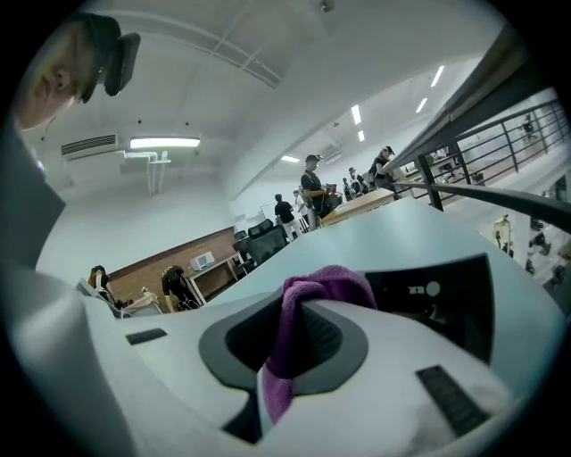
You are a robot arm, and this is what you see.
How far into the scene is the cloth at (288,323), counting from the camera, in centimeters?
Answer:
Approximately 9.3 cm.
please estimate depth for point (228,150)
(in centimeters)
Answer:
About 320.8 cm.
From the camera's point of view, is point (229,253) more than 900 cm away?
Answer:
No
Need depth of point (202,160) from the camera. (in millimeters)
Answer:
About 3102 mm.
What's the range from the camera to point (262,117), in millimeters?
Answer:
Point (262,117) sits about 2380 mm away.
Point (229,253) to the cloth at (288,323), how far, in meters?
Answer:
Around 3.883 m, point to point.
